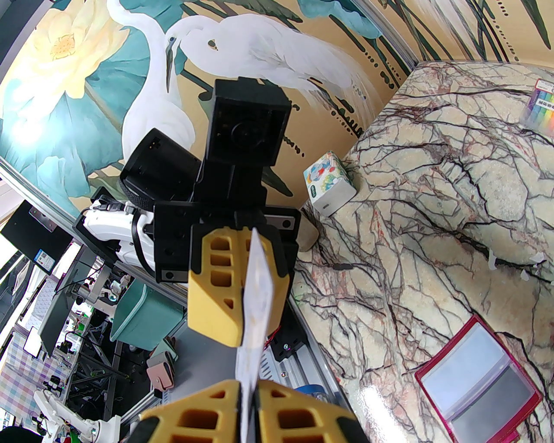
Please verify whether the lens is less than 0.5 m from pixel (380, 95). no
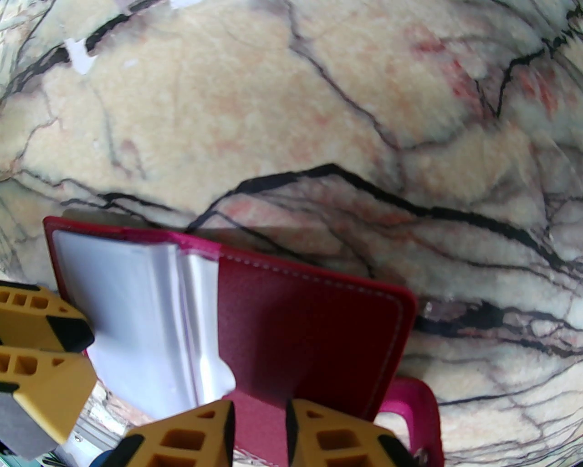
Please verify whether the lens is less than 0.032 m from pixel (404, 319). no
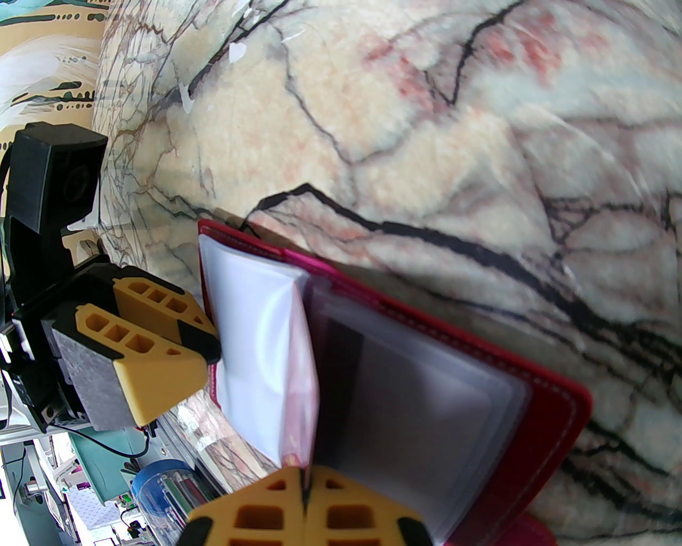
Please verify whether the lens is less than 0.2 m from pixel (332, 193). yes
